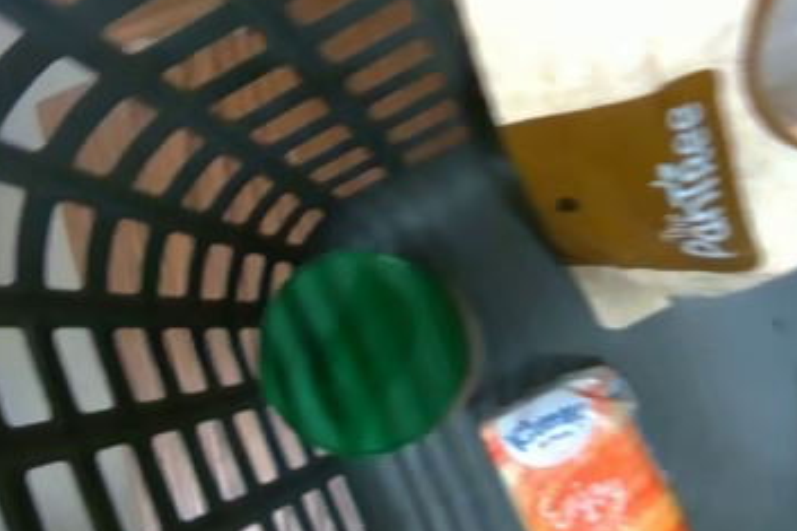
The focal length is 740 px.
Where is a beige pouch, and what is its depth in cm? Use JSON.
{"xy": [689, 209], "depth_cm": 21.7}
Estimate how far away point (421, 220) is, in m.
0.305
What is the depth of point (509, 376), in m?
0.300
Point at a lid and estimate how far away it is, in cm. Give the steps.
Pixel: (362, 333)
Edge pixels: (263, 353), (468, 353)
Apparent size = 468 - 263 = 205 px
Real size ≈ 6.5 cm
Distance from the camera = focal length · real size / apparent size = 740 · 6.5 / 205 = 23.5 cm
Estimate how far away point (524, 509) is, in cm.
27.0
